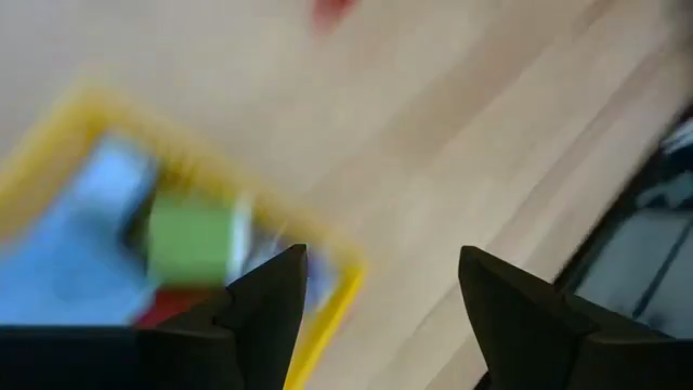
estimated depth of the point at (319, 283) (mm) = 243
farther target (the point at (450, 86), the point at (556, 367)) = point at (450, 86)
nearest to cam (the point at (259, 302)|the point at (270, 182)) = point at (259, 302)
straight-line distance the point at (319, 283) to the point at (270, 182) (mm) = 77
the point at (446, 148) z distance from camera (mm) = 283
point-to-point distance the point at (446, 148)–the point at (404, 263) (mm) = 98
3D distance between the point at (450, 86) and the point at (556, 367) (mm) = 253
